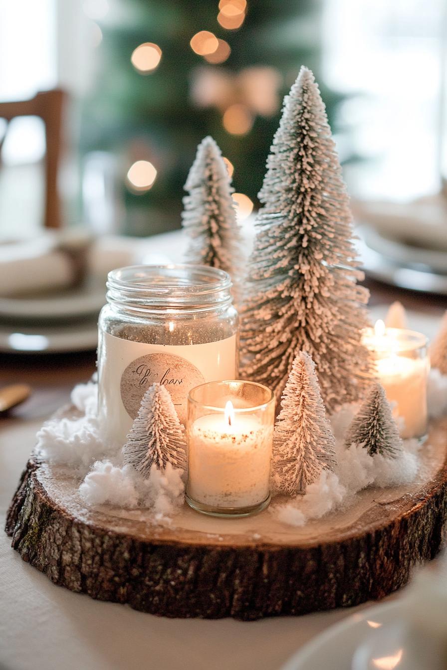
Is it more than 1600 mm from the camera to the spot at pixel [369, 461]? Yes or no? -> No.
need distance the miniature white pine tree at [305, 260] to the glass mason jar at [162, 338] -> 116 mm.
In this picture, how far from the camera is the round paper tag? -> 679 mm.
